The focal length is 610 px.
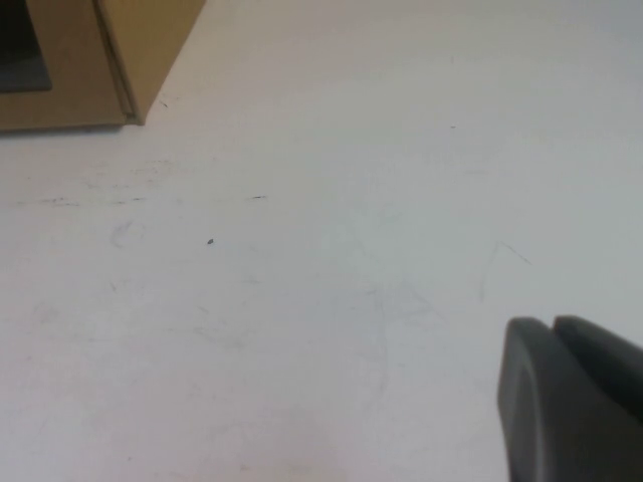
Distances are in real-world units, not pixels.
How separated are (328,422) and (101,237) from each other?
0.618ft

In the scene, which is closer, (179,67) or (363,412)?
(363,412)

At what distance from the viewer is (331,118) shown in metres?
0.443

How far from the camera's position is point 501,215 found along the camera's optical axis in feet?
1.128

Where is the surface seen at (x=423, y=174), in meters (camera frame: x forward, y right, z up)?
(0.381, 0.069, 0.046)

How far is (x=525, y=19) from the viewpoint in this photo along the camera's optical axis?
539 millimetres

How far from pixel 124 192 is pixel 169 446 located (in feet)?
0.644

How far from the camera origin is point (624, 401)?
0.238 ft

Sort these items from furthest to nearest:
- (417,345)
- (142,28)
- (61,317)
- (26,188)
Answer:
(142,28)
(26,188)
(61,317)
(417,345)

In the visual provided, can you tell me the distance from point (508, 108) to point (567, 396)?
1.279 ft

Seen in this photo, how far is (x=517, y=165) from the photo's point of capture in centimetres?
37.8

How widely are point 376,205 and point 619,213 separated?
13.3 cm

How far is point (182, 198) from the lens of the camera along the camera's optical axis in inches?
15.18

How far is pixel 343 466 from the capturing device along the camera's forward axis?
0.786ft

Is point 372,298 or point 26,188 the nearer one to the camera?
point 372,298

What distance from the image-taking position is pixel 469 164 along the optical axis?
15.11 inches

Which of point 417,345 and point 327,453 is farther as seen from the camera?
point 417,345

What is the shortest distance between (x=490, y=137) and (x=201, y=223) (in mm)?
199

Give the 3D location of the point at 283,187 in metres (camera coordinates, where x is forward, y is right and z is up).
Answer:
(0.385, -0.019, 0.039)

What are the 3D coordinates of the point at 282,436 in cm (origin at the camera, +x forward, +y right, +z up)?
(25.2, -1.3, -7.8)

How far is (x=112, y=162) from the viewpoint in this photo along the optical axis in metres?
0.426

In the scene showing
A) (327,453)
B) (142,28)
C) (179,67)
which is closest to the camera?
(327,453)

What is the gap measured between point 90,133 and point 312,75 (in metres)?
0.179
